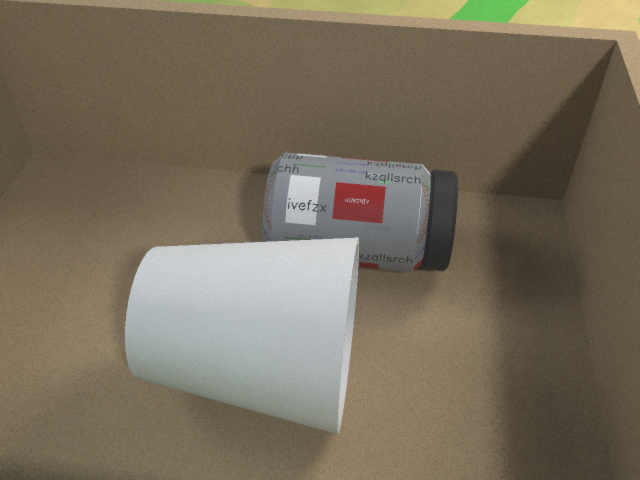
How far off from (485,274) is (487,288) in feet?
0.04

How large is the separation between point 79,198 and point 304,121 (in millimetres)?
161

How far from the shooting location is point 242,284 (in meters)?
0.29

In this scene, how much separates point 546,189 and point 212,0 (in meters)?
0.40

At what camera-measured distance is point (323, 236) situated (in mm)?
374

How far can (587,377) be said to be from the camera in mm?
356

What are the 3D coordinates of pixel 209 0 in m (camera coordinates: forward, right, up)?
(0.674, -0.110, 0.238)

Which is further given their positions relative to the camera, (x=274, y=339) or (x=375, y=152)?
(x=375, y=152)

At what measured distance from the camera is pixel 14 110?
463 millimetres

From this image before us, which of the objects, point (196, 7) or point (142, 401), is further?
point (196, 7)

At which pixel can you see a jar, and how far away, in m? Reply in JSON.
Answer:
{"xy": [365, 208], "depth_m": 0.368}

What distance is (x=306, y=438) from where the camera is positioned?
0.33 m

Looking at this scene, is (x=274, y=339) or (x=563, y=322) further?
(x=563, y=322)

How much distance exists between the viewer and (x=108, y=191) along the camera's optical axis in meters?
0.46

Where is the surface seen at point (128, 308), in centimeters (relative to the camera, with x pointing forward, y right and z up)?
(29.7, -8.4, -3.0)

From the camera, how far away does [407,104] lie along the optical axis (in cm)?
42.1

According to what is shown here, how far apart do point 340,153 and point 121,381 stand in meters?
0.20

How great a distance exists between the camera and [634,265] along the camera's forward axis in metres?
0.32
